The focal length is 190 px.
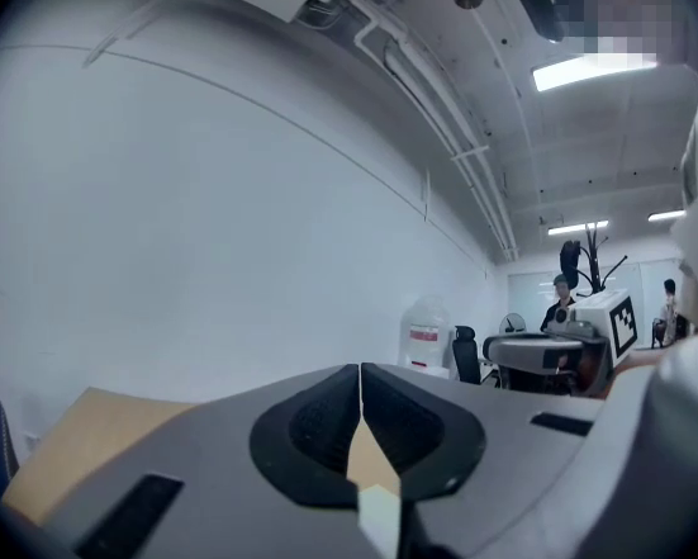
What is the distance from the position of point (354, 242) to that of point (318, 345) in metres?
0.606

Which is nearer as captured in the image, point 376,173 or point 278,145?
point 278,145

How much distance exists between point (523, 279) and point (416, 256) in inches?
159.33

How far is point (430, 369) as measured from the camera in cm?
119.7

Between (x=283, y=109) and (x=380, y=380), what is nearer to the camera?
(x=380, y=380)

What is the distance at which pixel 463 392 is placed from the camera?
0.069 m

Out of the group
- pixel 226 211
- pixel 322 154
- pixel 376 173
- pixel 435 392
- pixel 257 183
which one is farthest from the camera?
pixel 376 173

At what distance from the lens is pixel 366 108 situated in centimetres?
129.4

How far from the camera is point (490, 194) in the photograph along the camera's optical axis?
2085 millimetres

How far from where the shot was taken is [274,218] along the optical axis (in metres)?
0.818

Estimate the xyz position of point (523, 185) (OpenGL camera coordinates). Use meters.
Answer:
(3.418, 1.790, -2.662)

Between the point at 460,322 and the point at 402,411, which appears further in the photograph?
the point at 460,322

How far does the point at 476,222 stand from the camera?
117.91 inches

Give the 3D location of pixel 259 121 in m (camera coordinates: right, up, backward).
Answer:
(-0.468, 0.799, -0.745)

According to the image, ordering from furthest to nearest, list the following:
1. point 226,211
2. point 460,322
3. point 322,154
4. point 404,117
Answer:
point 460,322
point 404,117
point 322,154
point 226,211

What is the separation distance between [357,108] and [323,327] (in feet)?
5.480

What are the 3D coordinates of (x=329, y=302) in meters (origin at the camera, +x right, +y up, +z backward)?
(-0.099, -0.119, -0.992)

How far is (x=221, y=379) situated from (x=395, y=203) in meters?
1.547

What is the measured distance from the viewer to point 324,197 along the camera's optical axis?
1.000m

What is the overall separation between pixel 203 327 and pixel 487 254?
14.644 ft

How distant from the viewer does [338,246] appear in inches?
41.25

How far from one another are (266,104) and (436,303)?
163.1cm

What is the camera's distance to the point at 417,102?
1.090 m
